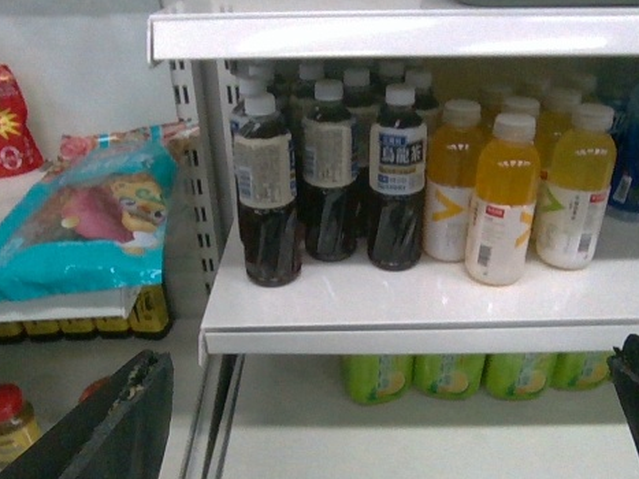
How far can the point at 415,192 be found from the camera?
59.6cm

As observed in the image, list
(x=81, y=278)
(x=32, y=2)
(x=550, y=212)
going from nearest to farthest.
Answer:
(x=81, y=278) < (x=550, y=212) < (x=32, y=2)

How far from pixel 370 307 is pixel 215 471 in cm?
33.0

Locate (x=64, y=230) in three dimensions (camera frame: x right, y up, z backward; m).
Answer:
(-0.251, 0.009, -0.557)

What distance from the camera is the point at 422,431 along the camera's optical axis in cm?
75.7

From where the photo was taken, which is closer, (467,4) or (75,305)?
(467,4)

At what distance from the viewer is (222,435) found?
79.0 cm

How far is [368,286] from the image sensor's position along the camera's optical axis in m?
0.617

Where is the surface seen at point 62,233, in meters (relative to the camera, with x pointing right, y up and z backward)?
(-0.252, 0.006, -0.552)

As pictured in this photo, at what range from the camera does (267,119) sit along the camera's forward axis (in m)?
0.549

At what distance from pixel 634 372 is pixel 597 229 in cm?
57.2

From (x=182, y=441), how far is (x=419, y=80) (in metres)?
0.561

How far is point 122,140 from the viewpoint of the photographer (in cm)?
76.9

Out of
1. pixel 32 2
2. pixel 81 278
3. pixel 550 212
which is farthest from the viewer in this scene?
pixel 32 2

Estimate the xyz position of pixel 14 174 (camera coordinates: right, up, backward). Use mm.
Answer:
(-422, 90, -780)

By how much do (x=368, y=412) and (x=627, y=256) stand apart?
1.312ft

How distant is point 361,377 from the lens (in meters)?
0.768

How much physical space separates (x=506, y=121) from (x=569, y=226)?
0.492ft

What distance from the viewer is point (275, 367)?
2.868 feet

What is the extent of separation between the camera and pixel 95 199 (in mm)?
605

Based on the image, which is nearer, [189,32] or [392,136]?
[189,32]

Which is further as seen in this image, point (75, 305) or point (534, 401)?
point (534, 401)

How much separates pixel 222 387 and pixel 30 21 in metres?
0.579
